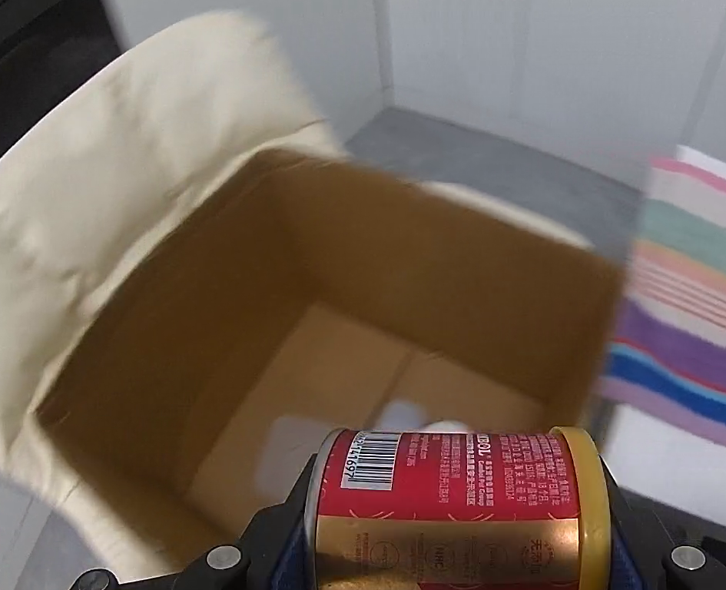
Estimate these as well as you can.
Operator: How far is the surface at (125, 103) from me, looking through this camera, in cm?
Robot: 40.3
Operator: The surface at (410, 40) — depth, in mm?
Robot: 1233
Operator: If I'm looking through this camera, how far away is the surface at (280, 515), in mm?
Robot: 91
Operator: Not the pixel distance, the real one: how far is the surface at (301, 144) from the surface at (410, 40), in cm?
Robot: 95.5
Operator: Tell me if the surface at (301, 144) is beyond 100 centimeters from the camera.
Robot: no
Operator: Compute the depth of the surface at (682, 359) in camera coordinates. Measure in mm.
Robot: 387
